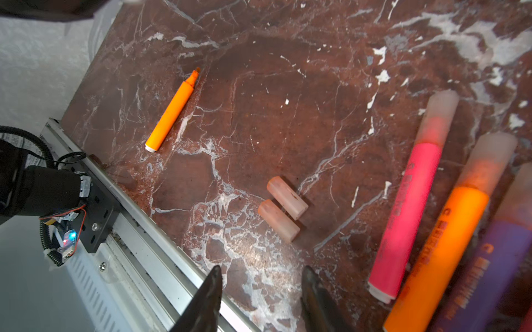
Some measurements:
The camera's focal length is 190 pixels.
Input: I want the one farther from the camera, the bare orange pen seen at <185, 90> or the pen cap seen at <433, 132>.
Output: Probably the bare orange pen.
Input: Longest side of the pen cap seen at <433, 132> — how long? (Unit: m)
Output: 0.035 meters end to end.
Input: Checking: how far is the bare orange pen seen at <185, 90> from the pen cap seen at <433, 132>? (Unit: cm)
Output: Close to 25.6 centimeters.
